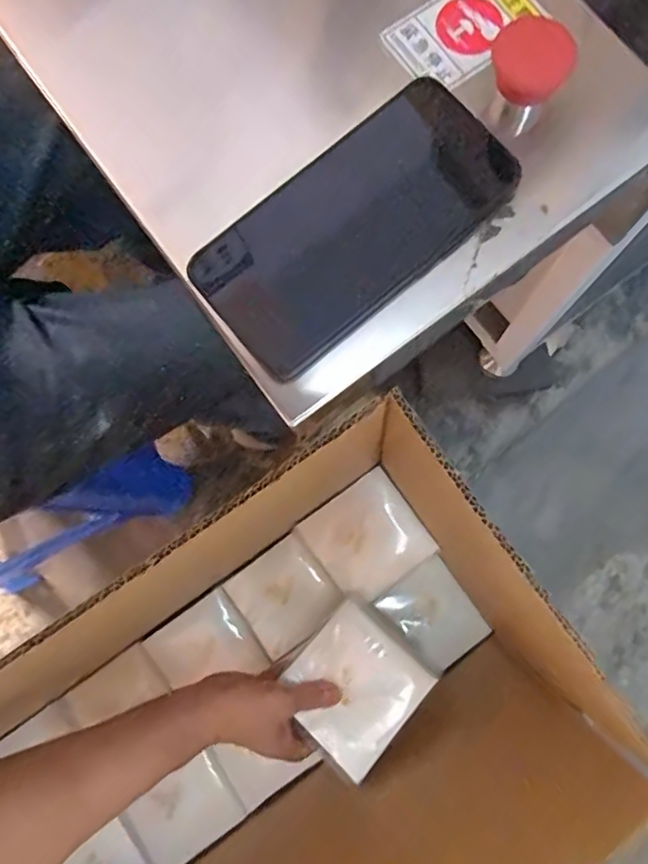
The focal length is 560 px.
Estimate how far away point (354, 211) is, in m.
0.274
